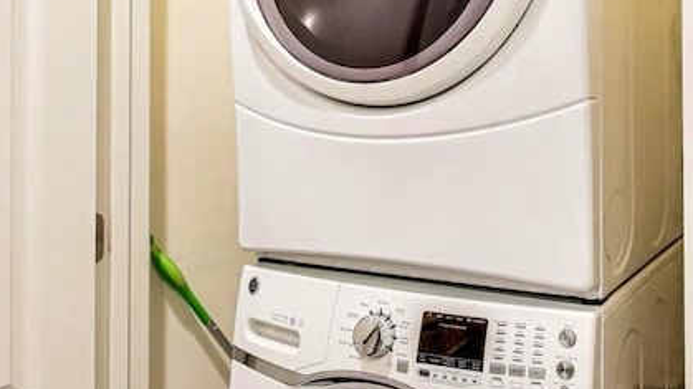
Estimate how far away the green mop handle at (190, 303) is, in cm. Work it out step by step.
Edges: (149, 244), (229, 359)
True size ≈ 31.5 cm
Size in the image = √((229 - 149)² + (359 - 244)²) = 140 px
Focal length ≈ 730 px
Depth = focal length · true size / size in the image = 730 · 31.5 / 140 = 164.2 cm
